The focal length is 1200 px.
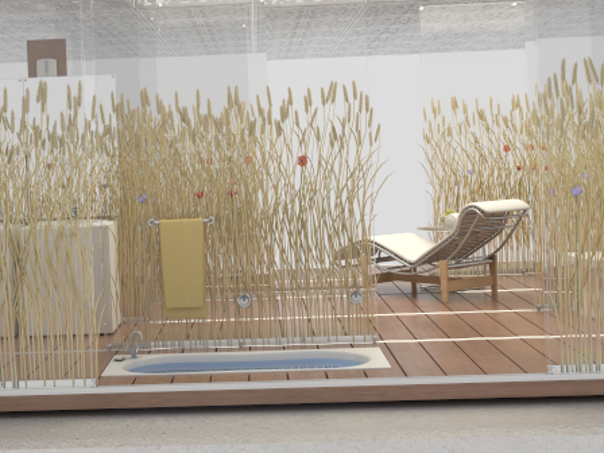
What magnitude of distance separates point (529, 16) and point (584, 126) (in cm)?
266

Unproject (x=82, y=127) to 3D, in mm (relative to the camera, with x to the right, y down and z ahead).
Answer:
(-1217, -550, 6556)

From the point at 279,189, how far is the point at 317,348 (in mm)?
1078

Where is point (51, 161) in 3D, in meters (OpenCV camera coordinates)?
(-1.39, -0.36, 6.56)

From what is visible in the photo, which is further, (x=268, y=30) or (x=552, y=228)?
(x=268, y=30)

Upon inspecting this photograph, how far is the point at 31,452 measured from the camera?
598 cm

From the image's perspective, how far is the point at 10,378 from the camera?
261 inches

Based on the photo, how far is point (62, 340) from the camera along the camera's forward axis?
6.63 metres

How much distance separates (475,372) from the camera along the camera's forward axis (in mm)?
6863

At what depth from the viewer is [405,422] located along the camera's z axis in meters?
6.41

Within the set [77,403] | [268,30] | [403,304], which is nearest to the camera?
[77,403]

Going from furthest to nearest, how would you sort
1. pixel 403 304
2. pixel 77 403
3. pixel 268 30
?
1. pixel 403 304
2. pixel 268 30
3. pixel 77 403

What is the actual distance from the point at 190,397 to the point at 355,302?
1.62 meters

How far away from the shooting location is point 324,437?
6.12 m

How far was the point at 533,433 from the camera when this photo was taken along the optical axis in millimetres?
6128

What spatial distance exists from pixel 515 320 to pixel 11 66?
13.7ft

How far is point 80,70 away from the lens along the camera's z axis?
654 cm

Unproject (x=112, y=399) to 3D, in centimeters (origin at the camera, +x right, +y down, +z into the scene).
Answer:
(-106, 97, 668)

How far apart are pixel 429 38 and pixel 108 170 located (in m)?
4.74

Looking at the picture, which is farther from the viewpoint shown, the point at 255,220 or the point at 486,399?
the point at 255,220

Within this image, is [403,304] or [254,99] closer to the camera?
[254,99]

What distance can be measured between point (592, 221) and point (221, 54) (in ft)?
8.56

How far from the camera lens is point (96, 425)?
648 centimetres
